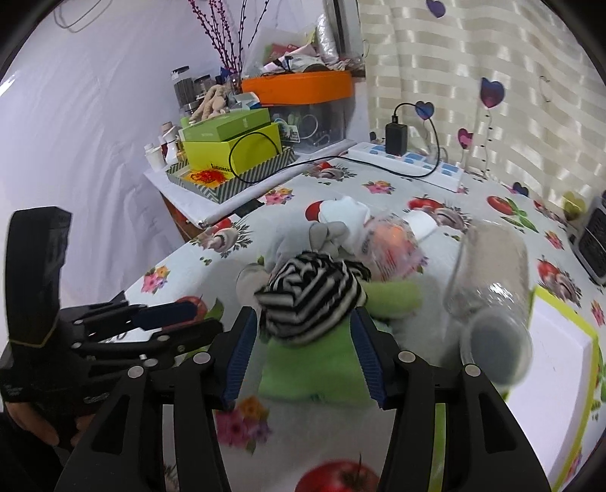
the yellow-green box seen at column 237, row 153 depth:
17 inches
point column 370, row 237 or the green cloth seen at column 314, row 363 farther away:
Point column 370, row 237
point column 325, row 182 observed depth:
17 inches
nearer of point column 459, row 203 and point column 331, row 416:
Point column 331, row 416
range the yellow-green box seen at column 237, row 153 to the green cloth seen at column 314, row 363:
17 inches
